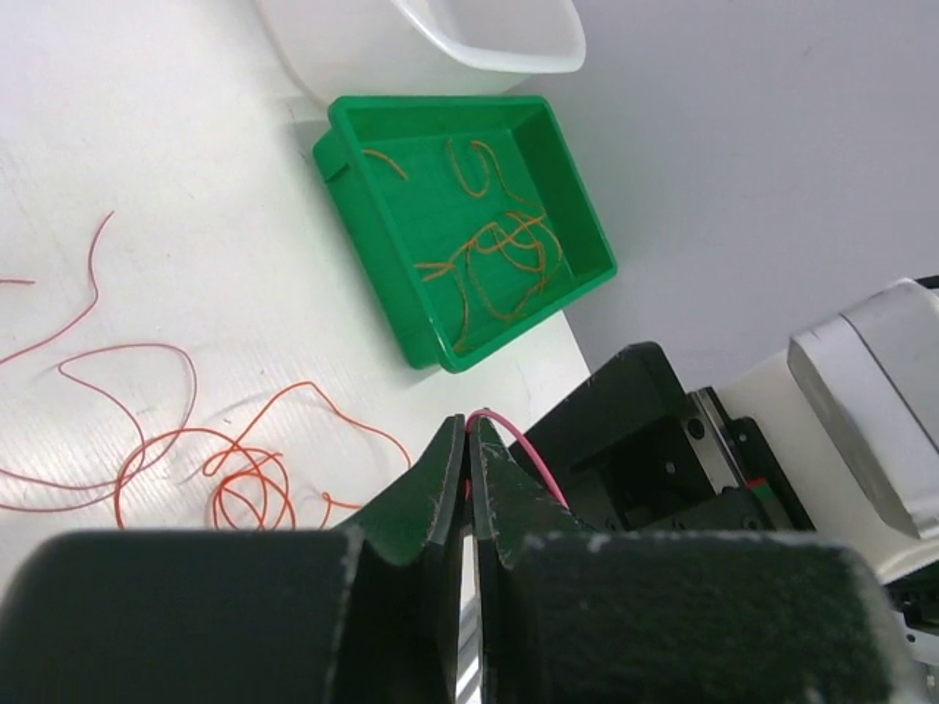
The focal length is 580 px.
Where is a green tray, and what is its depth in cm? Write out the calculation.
Pixel: (413, 216)
Edge pixels: (415, 97), (523, 330)
Size in pixels = sqrt((523 - 415)^2 + (330 - 97)^2) = 257 px
Real size: about 24.4 cm
Depth = focal length * real size / size in pixels = 580 * 24.4 / 257 = 55.1 cm
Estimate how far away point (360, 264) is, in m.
0.519
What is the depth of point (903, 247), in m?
0.584
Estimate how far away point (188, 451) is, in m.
0.372
